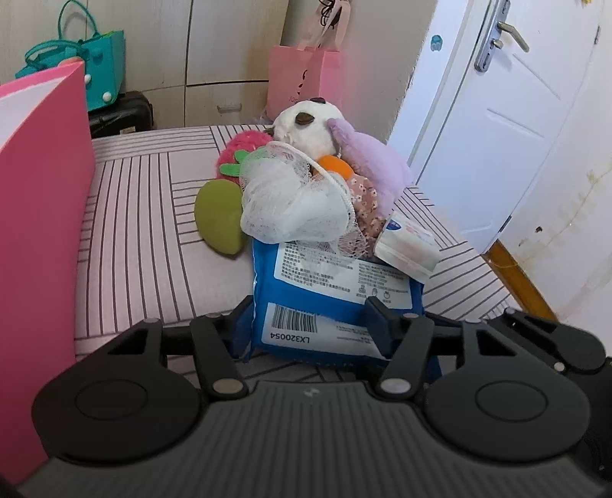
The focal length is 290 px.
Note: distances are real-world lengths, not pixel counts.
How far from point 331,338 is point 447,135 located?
65.0 cm

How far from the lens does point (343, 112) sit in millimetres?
688

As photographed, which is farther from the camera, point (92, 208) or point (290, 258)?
point (92, 208)

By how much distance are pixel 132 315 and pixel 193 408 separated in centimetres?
12.4

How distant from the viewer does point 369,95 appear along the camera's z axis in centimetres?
59.3

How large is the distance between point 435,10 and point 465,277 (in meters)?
0.489

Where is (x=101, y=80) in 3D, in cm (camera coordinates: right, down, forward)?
(-53.8, -40.6, 50.7)

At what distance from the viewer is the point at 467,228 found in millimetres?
1026

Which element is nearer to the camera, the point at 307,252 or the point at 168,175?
the point at 307,252

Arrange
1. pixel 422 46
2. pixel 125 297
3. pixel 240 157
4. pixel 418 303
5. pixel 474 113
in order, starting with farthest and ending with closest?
1. pixel 474 113
2. pixel 422 46
3. pixel 240 157
4. pixel 418 303
5. pixel 125 297

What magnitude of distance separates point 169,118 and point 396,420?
1084 millimetres

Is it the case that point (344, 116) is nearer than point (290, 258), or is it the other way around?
point (290, 258)

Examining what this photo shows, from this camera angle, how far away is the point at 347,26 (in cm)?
58.5

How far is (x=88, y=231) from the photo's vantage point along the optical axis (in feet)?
0.561

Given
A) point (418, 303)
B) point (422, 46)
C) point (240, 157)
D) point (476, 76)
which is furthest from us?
point (476, 76)

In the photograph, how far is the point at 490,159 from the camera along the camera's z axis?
2.453 ft

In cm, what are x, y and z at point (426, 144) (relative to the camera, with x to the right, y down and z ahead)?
(27.7, -22.0, 61.3)

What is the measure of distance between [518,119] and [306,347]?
943 mm

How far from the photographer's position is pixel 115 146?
255mm

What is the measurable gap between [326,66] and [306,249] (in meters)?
0.586

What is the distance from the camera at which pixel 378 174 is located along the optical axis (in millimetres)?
246

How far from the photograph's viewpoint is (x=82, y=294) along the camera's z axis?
137 millimetres

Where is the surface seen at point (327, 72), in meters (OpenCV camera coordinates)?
(0.044, -0.390, 0.596)
